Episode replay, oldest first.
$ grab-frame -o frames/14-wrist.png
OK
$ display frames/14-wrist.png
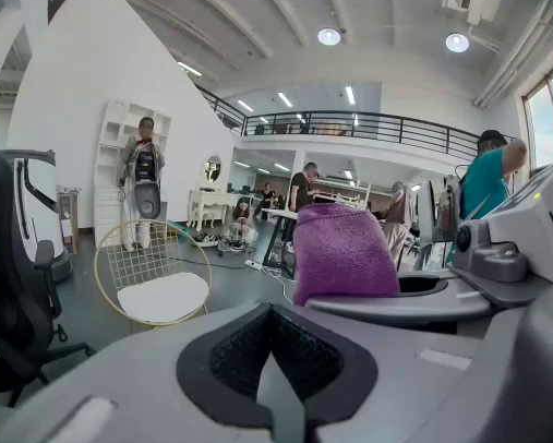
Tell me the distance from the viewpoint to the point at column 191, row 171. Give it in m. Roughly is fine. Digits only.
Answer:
2.8
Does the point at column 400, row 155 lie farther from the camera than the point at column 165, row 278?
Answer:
yep
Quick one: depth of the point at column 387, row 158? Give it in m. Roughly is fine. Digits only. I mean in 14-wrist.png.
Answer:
3.3
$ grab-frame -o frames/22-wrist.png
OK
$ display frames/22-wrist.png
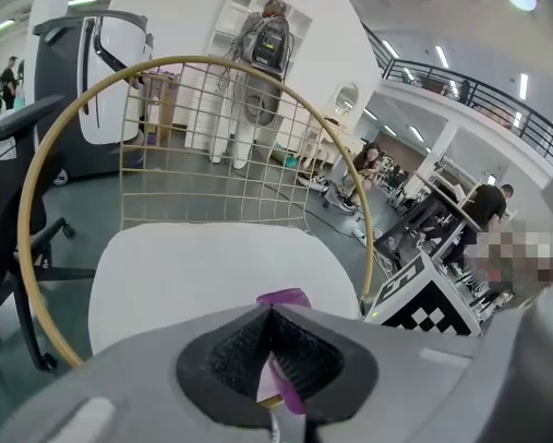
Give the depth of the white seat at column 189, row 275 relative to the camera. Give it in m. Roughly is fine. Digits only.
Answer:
0.2
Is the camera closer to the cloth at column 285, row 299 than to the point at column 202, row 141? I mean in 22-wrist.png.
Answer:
yep
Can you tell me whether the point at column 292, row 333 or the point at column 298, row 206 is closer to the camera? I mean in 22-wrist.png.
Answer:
point at column 292, row 333
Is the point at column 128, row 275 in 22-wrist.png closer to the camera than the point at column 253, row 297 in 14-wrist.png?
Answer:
yep
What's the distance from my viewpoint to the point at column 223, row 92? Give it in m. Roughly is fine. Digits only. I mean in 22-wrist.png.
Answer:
1.3
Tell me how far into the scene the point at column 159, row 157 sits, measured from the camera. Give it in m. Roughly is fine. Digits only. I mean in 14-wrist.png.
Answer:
1.6
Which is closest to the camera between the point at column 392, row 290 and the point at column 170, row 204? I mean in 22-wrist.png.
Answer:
point at column 392, row 290
